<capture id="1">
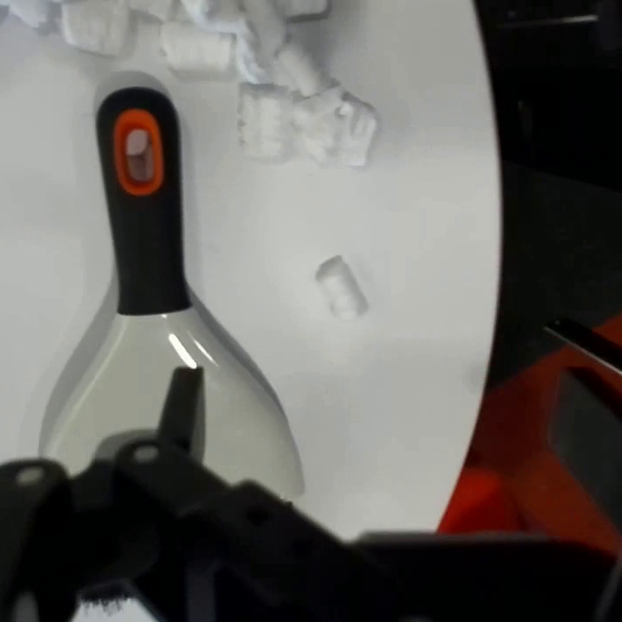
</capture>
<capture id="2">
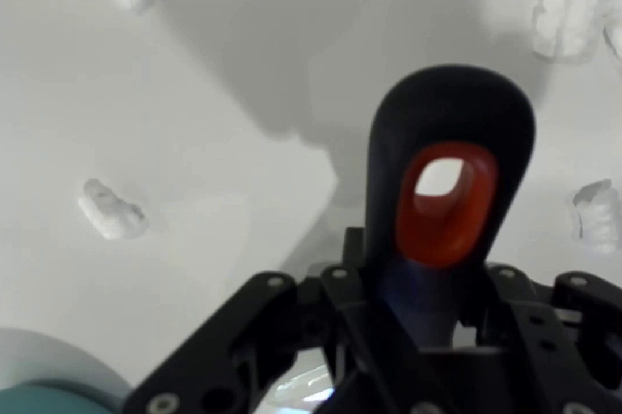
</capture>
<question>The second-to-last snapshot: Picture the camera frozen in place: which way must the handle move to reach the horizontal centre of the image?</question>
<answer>Right</answer>
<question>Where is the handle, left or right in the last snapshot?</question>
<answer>Right</answer>
